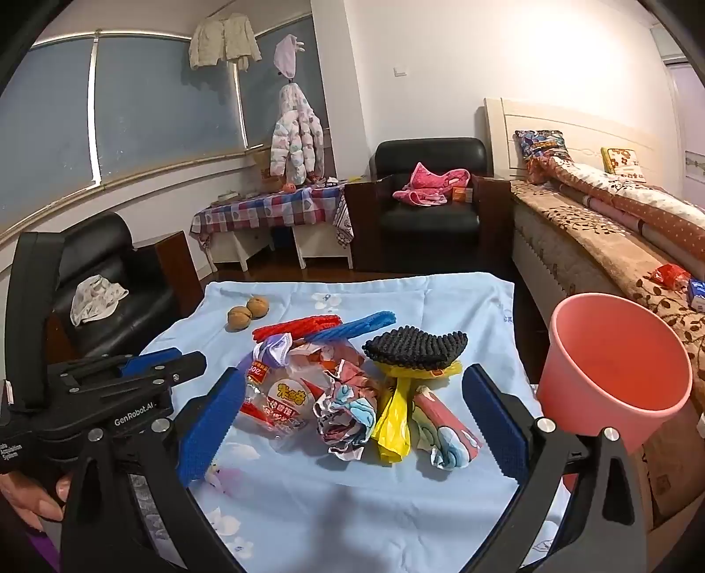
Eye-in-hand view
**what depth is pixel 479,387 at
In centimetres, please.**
~9.0 cm

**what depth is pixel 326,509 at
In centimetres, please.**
~14.8 cm

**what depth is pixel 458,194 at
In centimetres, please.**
~150.5 cm

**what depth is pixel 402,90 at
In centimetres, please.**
~162.3 cm

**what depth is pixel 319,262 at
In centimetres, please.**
~189.8 cm

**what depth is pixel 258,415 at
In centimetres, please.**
~21.7 cm

